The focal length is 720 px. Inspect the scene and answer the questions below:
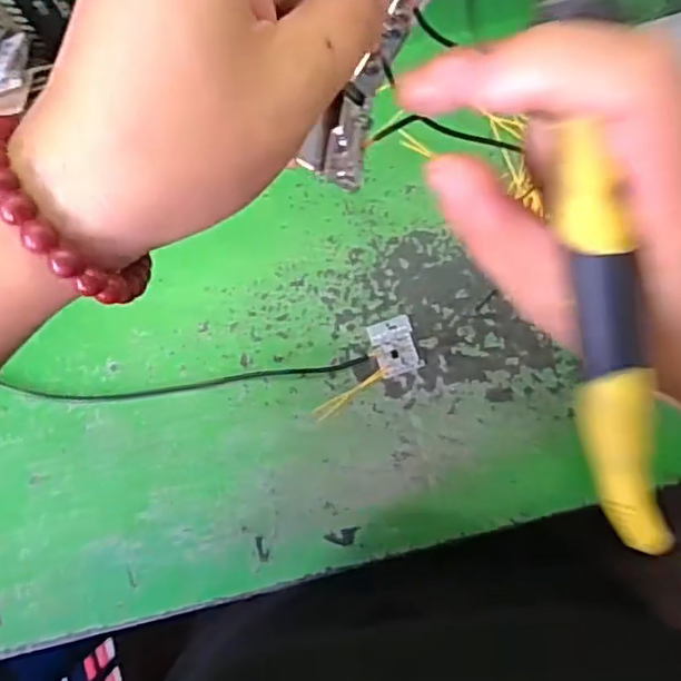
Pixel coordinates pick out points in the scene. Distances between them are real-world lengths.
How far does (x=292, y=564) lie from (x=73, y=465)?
138 mm

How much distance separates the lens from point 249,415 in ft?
1.364

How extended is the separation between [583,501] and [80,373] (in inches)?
11.71

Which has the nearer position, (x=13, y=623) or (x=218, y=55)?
(x=218, y=55)

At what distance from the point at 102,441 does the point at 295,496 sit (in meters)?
0.117

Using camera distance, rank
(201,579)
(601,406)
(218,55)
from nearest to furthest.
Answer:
(218,55)
(601,406)
(201,579)

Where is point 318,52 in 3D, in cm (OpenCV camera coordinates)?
(-0.5, -7.0, 17.6)

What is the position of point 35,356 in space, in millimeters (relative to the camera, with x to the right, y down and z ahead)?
(-176, 9, 416)

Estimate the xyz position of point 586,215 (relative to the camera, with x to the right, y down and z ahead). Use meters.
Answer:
(0.058, -0.030, 0.171)

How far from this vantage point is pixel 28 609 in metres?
0.405

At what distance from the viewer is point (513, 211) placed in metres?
0.197

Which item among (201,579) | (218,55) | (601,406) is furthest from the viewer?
(201,579)

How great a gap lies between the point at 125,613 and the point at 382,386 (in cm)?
19.2

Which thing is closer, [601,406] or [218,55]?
[218,55]

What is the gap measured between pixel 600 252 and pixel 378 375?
0.833 ft

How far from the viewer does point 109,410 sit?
1.379ft

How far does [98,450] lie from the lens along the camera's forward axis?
1.373 feet

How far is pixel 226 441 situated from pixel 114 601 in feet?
0.353

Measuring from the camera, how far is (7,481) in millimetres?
414

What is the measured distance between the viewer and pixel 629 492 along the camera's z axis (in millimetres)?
197

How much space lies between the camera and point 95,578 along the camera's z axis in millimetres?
406

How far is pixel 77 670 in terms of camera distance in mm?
583

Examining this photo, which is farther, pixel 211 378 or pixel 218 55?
pixel 211 378
